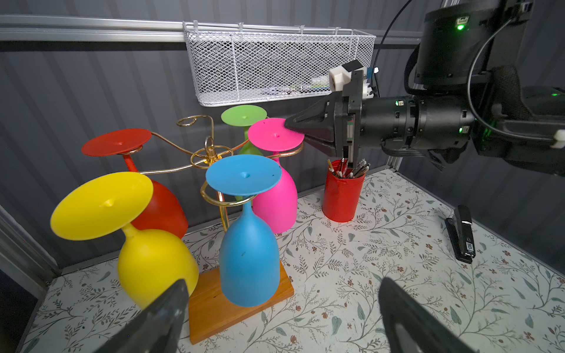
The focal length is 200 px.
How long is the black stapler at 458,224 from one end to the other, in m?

Approximately 0.142 m

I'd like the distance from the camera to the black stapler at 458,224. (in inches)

Approximately 21.9 in

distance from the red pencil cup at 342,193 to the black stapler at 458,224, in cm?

Approximately 33.5 cm

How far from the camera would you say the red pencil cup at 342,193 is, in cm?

Approximately 55.8 cm

